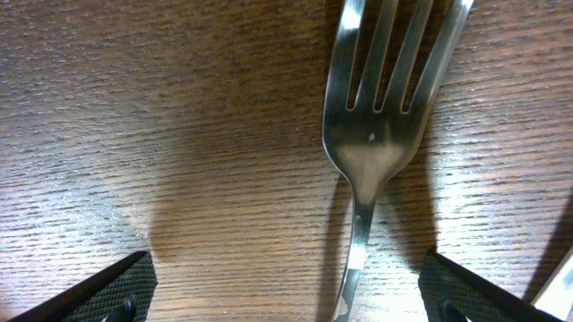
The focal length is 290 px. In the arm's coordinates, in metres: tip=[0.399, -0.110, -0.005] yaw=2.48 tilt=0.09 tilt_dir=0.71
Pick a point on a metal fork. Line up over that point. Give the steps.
Metal fork: pixel (380, 134)
Spot straight below the gripper: (283, 258)
Error right in the picture ≈ 0.023 m
Error up in the picture ≈ 0.047 m
Picture right, in the arm's axes = (cos(yaw), sin(yaw)) = (cos(2.48), sin(2.48)) = (-0.789, 0.614)
Picture up, in the arm's axes = (-sin(yaw), cos(yaw)) = (-0.614, -0.789)
Move = error right · picture right + error up · picture up = 0.023 · (-0.789, 0.614) + 0.047 · (-0.614, -0.789) = (-0.047, -0.023) m
New position = tip + move = (0.399, -0.110) + (-0.047, -0.023) = (0.352, -0.133) m
Length of the move = √((-0.047)² + (-0.023)²) = 0.052 m
Lined up before moving (within 0.02 m)? 0.052 ≥ 0.02, so no
